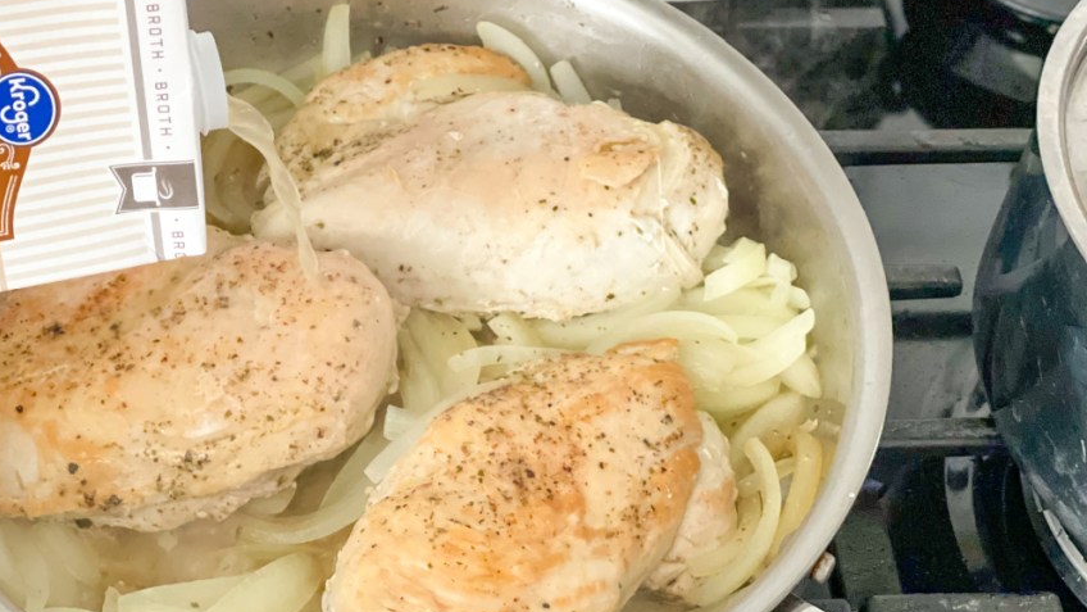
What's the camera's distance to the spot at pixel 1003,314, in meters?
0.594
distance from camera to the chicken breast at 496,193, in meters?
0.607
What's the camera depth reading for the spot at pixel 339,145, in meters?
0.645
